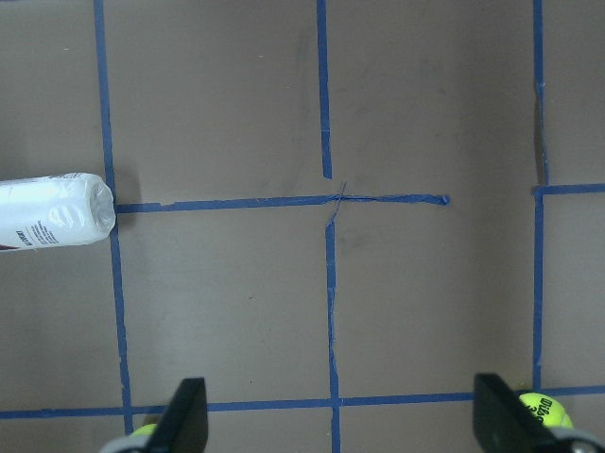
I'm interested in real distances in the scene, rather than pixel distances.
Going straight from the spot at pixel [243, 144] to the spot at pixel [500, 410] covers 0.410m.
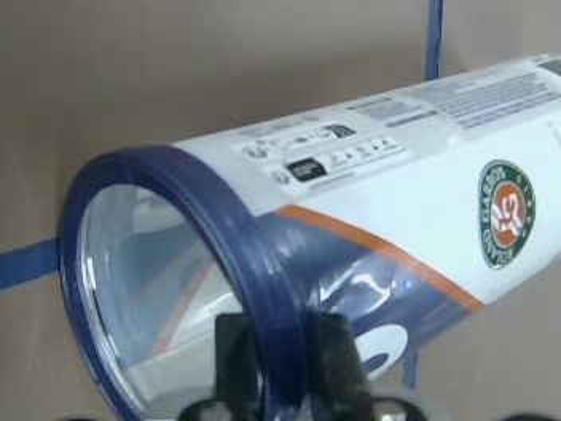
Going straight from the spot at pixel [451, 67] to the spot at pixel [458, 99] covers 0.104m.
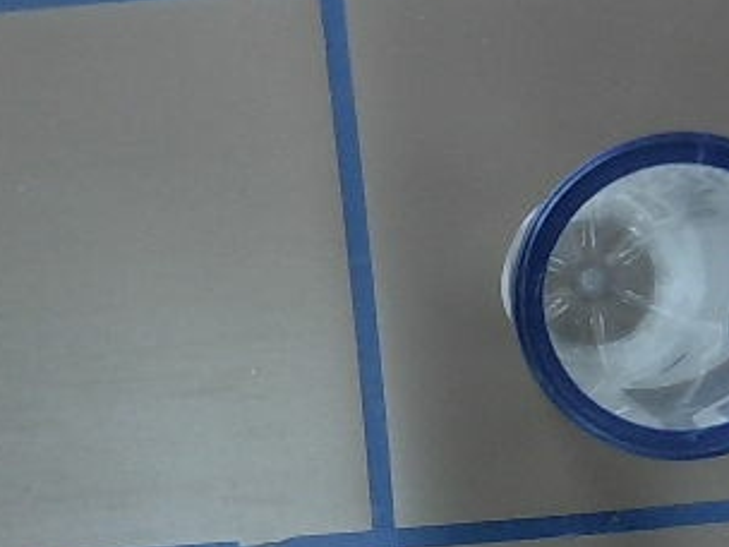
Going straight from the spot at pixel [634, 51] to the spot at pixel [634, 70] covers 0.008m.
